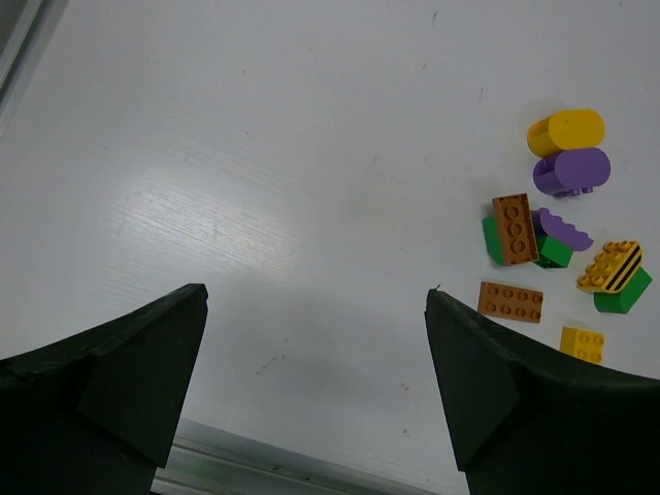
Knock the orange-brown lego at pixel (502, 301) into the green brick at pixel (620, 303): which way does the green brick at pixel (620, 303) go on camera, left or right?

right

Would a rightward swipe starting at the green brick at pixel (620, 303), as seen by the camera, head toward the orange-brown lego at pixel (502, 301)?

no

